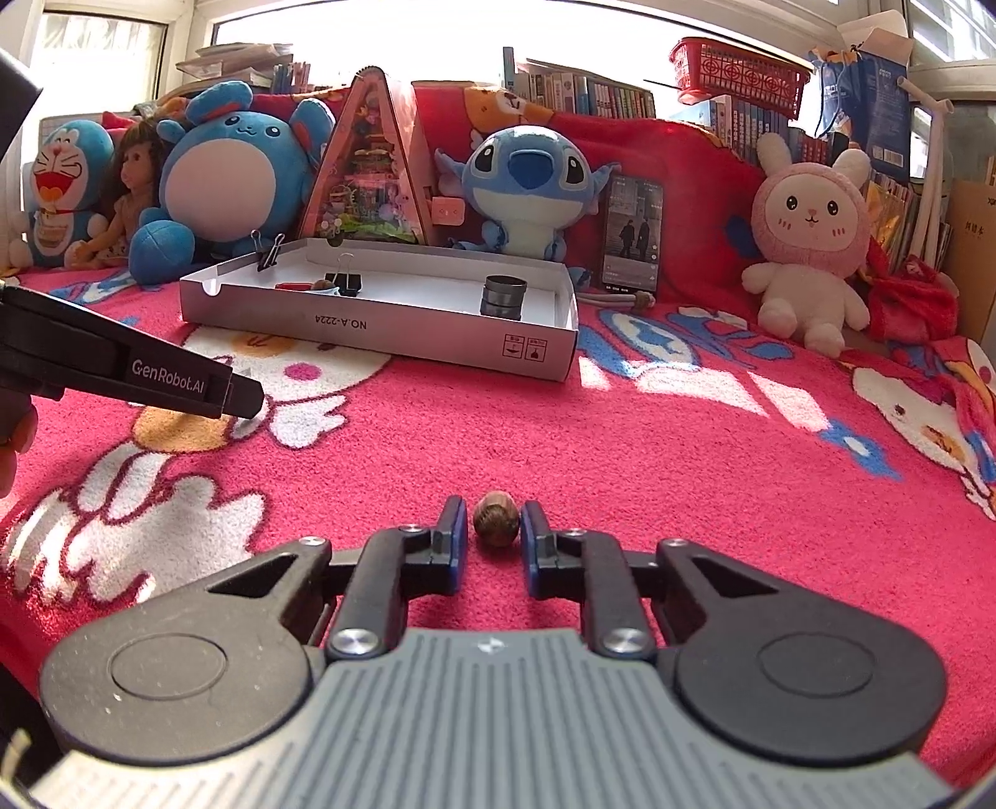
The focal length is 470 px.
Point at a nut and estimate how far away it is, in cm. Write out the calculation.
Position in the image: (496, 526)
Endpoints: (488, 492), (505, 547)
Apparent size = √((505 - 488)² + (547 - 492)²) = 58 px
Actual size ≈ 2.1 cm
Distance = focal length · actual size / apparent size = 470 · 2.1 / 58 = 17.0 cm
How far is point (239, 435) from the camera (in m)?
0.195
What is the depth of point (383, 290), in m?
0.419
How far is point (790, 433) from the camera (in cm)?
26.3
